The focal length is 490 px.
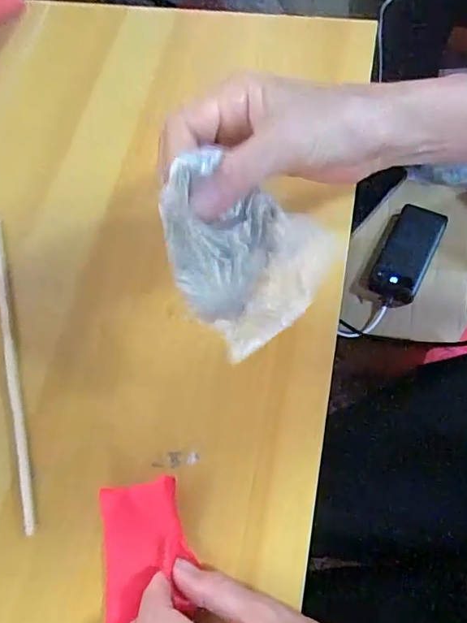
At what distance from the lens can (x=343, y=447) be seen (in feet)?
1.464

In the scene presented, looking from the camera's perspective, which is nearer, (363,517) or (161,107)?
(363,517)

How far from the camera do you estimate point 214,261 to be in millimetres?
269

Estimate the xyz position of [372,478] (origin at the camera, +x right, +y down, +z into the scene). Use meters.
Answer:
(0.127, 0.152, 0.414)

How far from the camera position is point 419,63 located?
0.738 meters

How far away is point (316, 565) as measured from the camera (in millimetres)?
368

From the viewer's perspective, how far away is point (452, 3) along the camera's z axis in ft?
2.144

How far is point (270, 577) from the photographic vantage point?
26.1 cm

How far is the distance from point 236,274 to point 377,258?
0.513 meters

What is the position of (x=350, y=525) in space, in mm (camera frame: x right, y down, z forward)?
(100, 182, 387)

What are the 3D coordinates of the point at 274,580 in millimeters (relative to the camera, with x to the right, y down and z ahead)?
(24, 151, 260)

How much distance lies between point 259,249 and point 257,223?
0.58 inches

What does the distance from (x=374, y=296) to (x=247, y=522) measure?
1.655 ft

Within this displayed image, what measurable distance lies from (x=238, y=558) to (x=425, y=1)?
2.341 ft

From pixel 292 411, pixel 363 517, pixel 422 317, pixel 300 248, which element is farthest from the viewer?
pixel 422 317

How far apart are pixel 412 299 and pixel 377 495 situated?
37.4cm

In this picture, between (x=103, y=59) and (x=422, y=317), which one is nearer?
(x=103, y=59)

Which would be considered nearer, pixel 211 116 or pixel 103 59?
pixel 211 116

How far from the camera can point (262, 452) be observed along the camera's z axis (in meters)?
0.304

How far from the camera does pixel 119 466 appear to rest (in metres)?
0.305

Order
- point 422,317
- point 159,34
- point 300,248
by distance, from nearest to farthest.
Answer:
point 300,248, point 159,34, point 422,317

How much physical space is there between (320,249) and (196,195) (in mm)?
68

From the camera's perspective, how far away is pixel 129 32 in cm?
49.2
